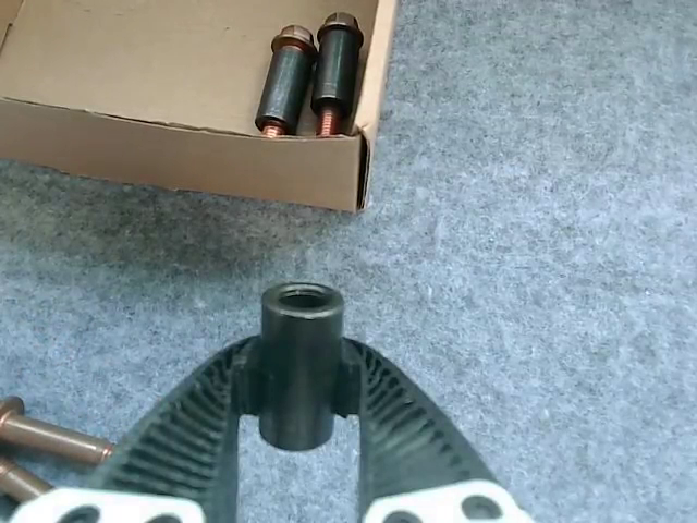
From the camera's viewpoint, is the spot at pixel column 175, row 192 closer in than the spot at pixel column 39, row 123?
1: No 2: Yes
1
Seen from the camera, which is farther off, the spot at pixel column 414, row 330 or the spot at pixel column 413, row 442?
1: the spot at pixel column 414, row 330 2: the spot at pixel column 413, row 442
1
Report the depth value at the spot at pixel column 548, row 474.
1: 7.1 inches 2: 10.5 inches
1
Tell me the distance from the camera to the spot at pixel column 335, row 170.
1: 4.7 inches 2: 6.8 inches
2
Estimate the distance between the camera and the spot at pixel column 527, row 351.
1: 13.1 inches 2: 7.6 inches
2
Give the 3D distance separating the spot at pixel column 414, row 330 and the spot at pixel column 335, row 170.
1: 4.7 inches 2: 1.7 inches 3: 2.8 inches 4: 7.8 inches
3
